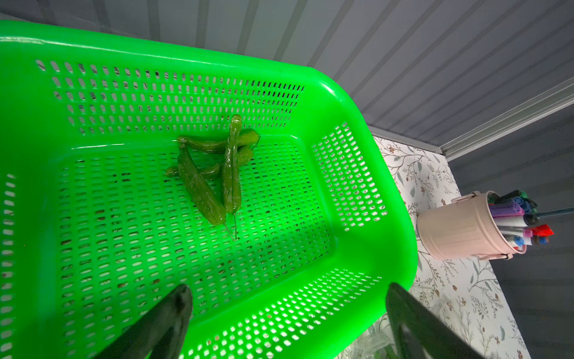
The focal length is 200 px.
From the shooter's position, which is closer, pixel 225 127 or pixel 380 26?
pixel 225 127

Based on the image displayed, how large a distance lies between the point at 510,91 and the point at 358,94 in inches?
13.57

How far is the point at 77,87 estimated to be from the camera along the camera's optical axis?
166mm

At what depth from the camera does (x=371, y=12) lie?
27.4 cm

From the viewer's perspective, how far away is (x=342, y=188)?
0.952 feet

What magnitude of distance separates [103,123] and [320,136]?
0.258m

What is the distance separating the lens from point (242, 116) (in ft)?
0.870

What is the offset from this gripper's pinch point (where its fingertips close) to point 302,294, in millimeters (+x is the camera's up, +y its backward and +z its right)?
(-67, -123, 17)

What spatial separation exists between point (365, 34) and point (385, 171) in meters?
0.199

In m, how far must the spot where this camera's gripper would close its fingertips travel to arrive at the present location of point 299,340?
0.087

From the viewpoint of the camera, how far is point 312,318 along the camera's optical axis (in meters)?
0.174

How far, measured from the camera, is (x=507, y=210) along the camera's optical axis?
0.954 feet

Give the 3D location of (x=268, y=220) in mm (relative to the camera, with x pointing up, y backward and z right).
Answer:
(-50, -262, -23)

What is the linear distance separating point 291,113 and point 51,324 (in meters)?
0.304

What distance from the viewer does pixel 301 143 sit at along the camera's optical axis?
0.332 meters

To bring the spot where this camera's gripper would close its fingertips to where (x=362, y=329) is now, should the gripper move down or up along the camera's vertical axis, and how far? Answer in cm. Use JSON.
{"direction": "down", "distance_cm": 6.3}

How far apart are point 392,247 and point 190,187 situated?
236 mm

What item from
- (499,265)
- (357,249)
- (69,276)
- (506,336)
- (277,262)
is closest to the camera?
(69,276)

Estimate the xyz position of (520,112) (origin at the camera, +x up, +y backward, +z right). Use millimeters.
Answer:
(150, -482, 564)

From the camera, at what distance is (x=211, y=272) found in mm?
212

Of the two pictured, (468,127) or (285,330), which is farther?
(468,127)

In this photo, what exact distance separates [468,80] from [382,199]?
0.349 m

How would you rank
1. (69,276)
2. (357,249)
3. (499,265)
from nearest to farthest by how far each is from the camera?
1. (69,276)
2. (357,249)
3. (499,265)

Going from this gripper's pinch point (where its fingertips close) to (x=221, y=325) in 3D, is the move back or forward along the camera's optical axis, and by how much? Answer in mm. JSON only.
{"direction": "forward", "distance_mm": 93}

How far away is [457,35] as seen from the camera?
1.027ft

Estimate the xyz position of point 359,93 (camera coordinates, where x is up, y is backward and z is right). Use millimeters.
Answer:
(160, -402, 147)
